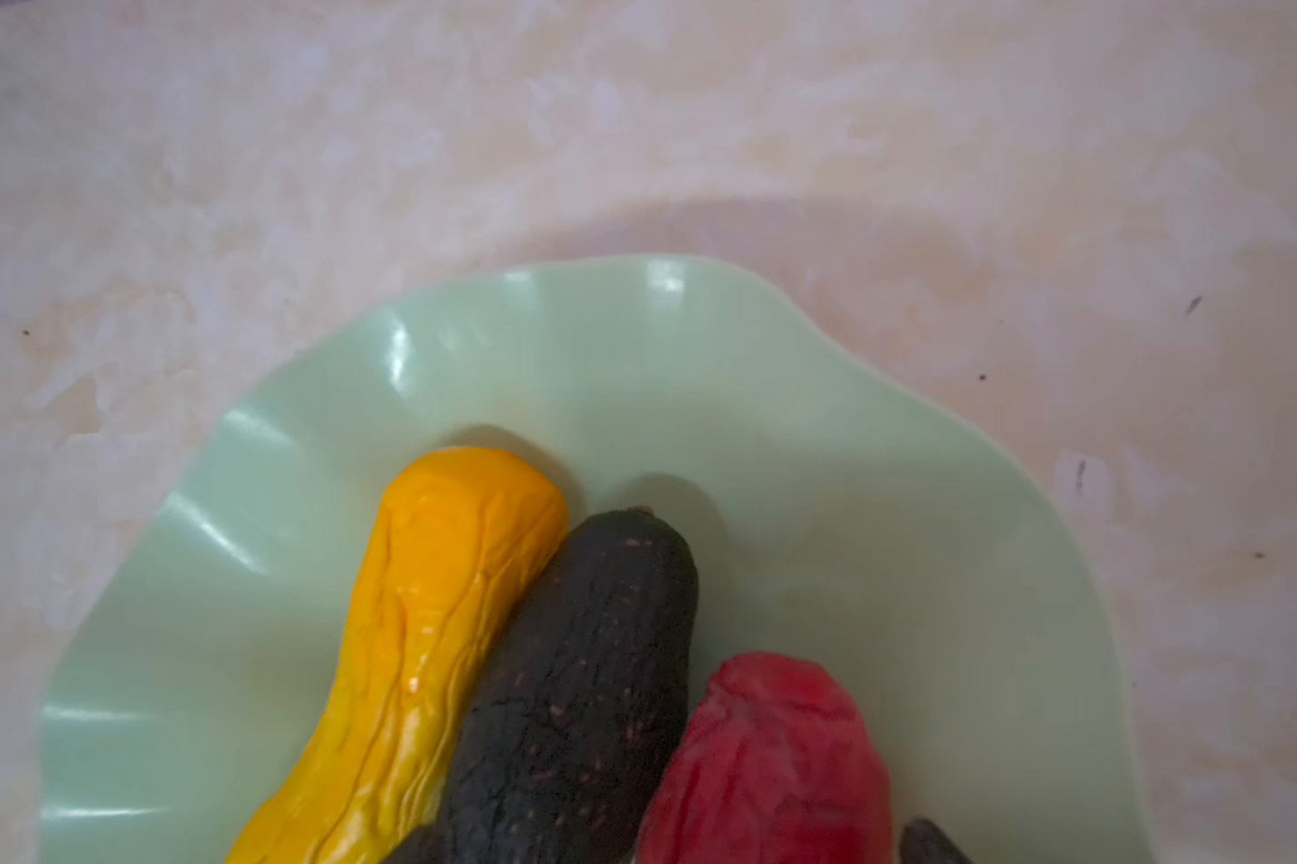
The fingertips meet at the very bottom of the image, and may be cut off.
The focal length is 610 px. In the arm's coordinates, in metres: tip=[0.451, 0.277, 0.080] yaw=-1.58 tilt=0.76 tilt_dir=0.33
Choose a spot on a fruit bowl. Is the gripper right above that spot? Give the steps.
Fruit bowl: at (884, 459)
Spot straight below the gripper: (690, 827)
Gap right in the image ~ 0.038 m
Gap up in the image ~ 0.060 m
Image right, in the arm's axes = (cos(yaw), sin(yaw)) = (cos(-1.58), sin(-1.58)) = (-0.009, -1.000)
Image up, in the arm's axes = (-sin(yaw), cos(yaw)) = (1.000, -0.009)
Move = gap right * image right + gap up * image up = 0.038 * (-0.009, -1.000) + 0.060 * (1.000, -0.009) = (0.060, -0.039) m
Goal = tip + move = (0.451, 0.277) + (0.060, -0.039) = (0.511, 0.238) m
Length of the move = sqrt(0.060**2 + (-0.039)**2) = 0.072 m
Lined up (within 0.02 m)? 0.072 >= 0.02, so no
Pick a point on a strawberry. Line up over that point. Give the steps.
Strawberry: at (763, 841)
Spot straight below the gripper: (690, 827)
Gap right in the image ~ 0.013 m
Gap up in the image ~ 0.000 m
Image right, in the arm's axes = (cos(yaw), sin(yaw)) = (cos(-1.58), sin(-1.58)) = (-0.009, -1.000)
Image up, in the arm's axes = (-sin(yaw), cos(yaw)) = (1.000, -0.009)
Move = gap right * image right + gap up * image up = 0.013 * (-0.009, -1.000) + 0.000 * (1.000, -0.009) = (0.000, -0.013) m
Goal = tip + move = (0.451, 0.277) + (0.000, -0.013) = (0.451, 0.264) m
Length of the move = sqrt(0.000**2 + (-0.013)**2) = 0.013 m
Lined up to begin with (within 0.02 m)? 0.013 < 0.02, so yes
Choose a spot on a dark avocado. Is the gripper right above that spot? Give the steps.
Dark avocado: at (574, 748)
Spot straight below the gripper: (690, 827)
Gap right in the image ~ -0.024 m
Gap up in the image ~ 0.013 m
Image right, in the arm's axes = (cos(yaw), sin(yaw)) = (cos(-1.58), sin(-1.58)) = (-0.009, -1.000)
Image up, in the arm's axes = (-sin(yaw), cos(yaw)) = (1.000, -0.009)
Move = gap right * image right + gap up * image up = -0.024 * (-0.009, -1.000) + 0.013 * (1.000, -0.009) = (0.013, 0.024) m
Goal = tip + move = (0.451, 0.277) + (0.013, 0.024) = (0.464, 0.301) m
Length of the move = sqrt(0.013**2 + 0.024**2) = 0.027 m
Lined up (within 0.02 m)? 0.027 >= 0.02, so no
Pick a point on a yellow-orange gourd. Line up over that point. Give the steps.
Yellow-orange gourd: at (408, 692)
Spot straight below the gripper: (690, 827)
Gap right in the image ~ -0.064 m
Gap up in the image ~ 0.022 m
Image right, in the arm's axes = (cos(yaw), sin(yaw)) = (cos(-1.58), sin(-1.58)) = (-0.009, -1.000)
Image up, in the arm's axes = (-sin(yaw), cos(yaw)) = (1.000, -0.009)
Move = gap right * image right + gap up * image up = -0.064 * (-0.009, -1.000) + 0.022 * (1.000, -0.009) = (0.023, 0.064) m
Goal = tip + move = (0.451, 0.277) + (0.023, 0.064) = (0.474, 0.341) m
Length of the move = sqrt(0.023**2 + 0.064**2) = 0.068 m
Lined up to begin with (within 0.02 m)? 0.068 >= 0.02, so no
